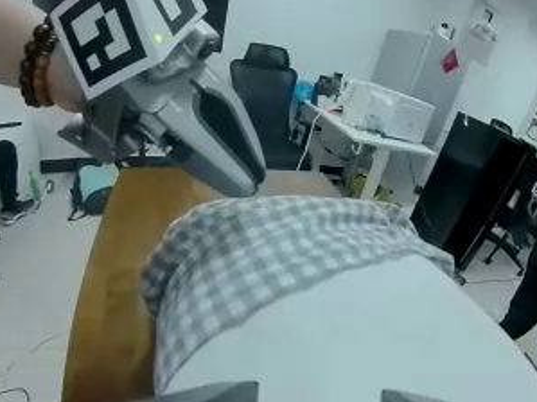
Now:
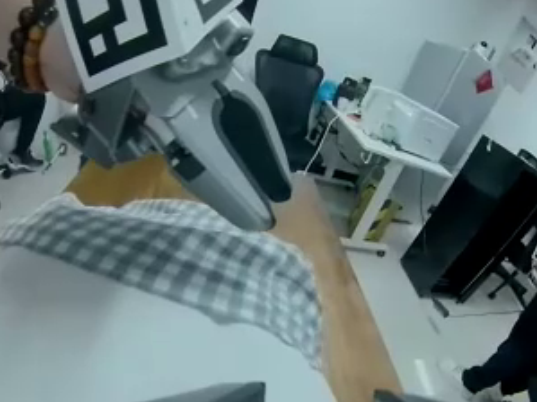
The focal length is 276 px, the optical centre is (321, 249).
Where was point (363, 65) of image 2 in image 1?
[331, 61]
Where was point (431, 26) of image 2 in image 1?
[391, 14]
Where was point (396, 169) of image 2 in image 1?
[383, 156]
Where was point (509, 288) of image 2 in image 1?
[502, 251]
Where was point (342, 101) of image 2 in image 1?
[321, 99]
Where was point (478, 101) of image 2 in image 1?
[447, 80]
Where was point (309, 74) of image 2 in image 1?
[283, 77]
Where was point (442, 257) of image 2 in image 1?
[438, 232]
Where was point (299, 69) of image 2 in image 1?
[272, 73]
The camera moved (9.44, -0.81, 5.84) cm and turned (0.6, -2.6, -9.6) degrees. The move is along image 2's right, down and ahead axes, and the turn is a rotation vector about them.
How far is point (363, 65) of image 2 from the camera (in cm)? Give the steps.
Same point in image 1: (331, 61)
Lens distortion: too large to triangulate
Depth by eye ≈ 179.1 cm
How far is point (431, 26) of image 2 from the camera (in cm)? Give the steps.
Same point in image 1: (391, 14)
Lens distortion: too large to triangulate
Depth by eye ≈ 162.8 cm
